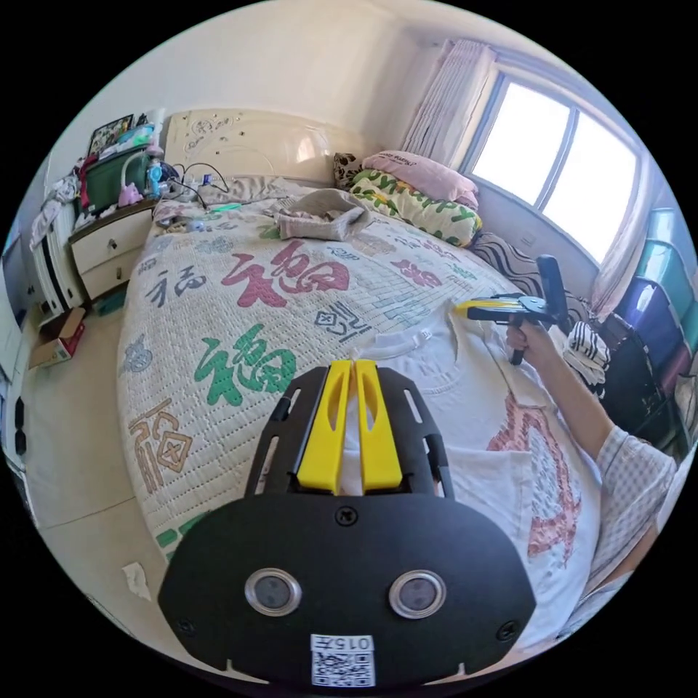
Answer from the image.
**Which is further off, the point at (x=209, y=379) or the point at (x=411, y=254)?**
The point at (x=411, y=254)

**Which is further off, the point at (x=400, y=322) or the point at (x=182, y=424)?**
The point at (x=400, y=322)

**Which is further off, the point at (x=293, y=356) or the point at (x=321, y=315)?**
The point at (x=321, y=315)

**Depth of the point at (x=468, y=448) from the viewer?**
~0.190 m

**If you measured straight from the point at (x=400, y=322) to the point at (x=411, y=254) with a ruler, what would you get?**
~0.395 m

**Please compute the straight-line distance between the point at (x=182, y=424) and the point at (x=321, y=315).**
~0.213 m

